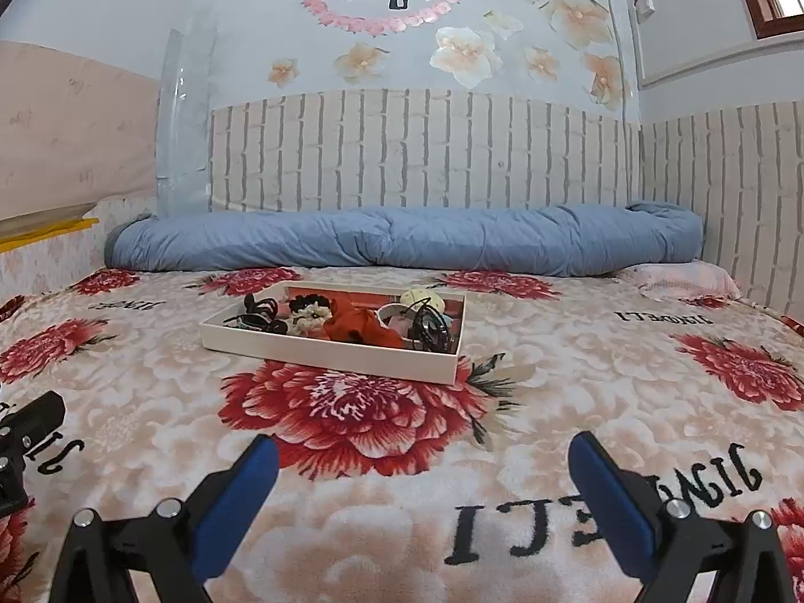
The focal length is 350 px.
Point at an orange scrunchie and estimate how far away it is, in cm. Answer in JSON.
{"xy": [349, 323], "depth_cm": 36.1}
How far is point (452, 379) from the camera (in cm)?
35.7
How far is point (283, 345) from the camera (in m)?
0.374
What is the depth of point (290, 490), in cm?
20.7
